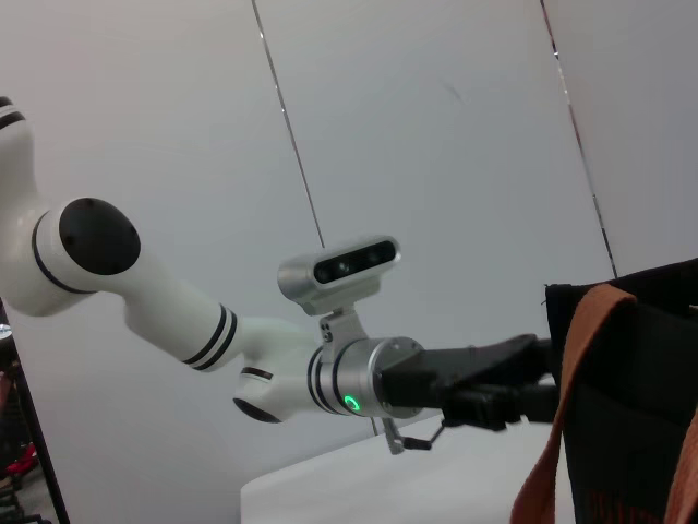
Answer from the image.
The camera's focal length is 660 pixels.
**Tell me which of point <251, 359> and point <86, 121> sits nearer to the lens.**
Point <251, 359>

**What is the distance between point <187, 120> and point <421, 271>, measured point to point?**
Roughly 36.5 cm

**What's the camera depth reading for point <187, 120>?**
Roughly 84.7 cm

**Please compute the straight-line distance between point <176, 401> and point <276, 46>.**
Roughly 47.4 cm

